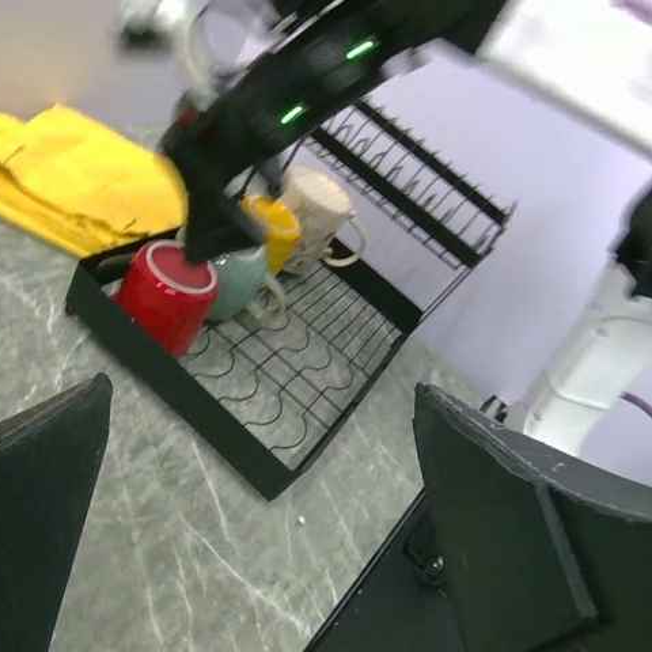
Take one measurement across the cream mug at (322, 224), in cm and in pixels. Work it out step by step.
Actual size ≈ 12.9 cm
Edges: (320, 172), (325, 262)
Size in the image = √((325 - 320)² + (262 - 172)²) = 90 px
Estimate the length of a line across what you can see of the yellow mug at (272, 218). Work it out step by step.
Actual size ≈ 8.4 cm
Edges: (262, 195), (288, 256)
Size in the image = √((288 - 262)² + (256 - 195)²) = 66 px
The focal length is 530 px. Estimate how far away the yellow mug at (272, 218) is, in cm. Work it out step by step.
Distance from the camera = focal length × actual size / size in the image = 530 × 8.4 / 66 = 67.5 cm
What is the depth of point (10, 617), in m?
0.096
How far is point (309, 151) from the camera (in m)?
0.884
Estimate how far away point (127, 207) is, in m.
0.655
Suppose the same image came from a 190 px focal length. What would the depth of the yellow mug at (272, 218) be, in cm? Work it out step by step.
Distance from the camera = focal length × actual size / size in the image = 190 × 8.4 / 66 = 24.2 cm
